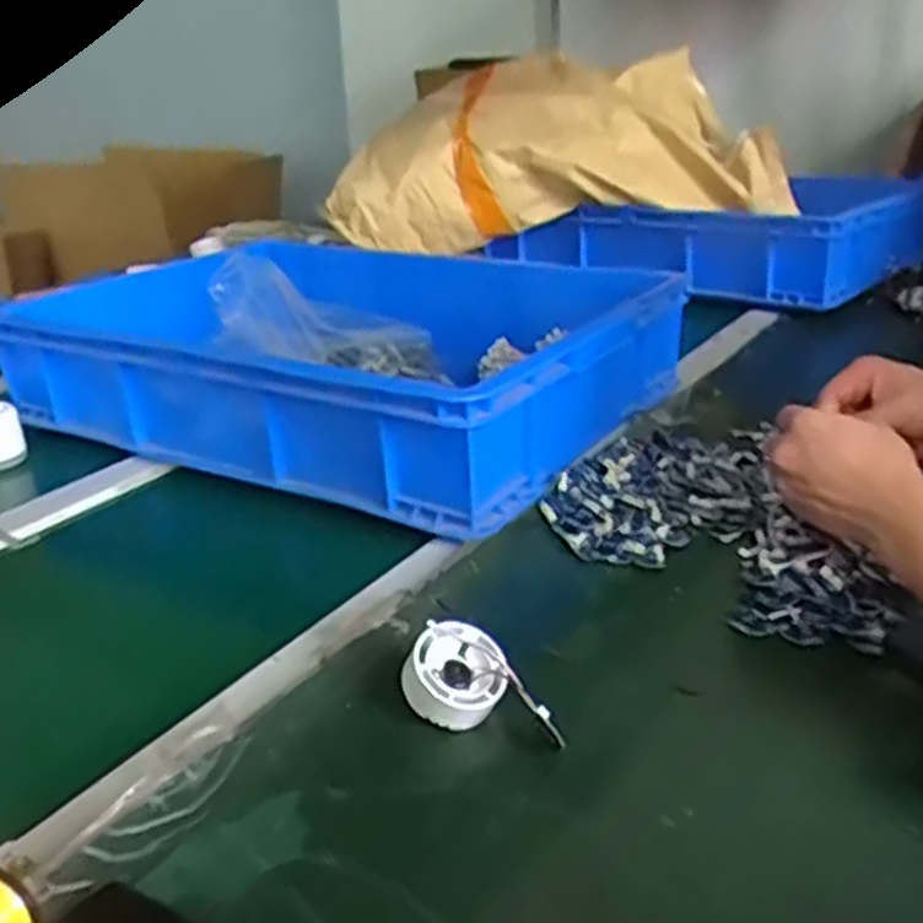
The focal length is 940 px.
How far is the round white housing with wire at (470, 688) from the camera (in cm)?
51.1
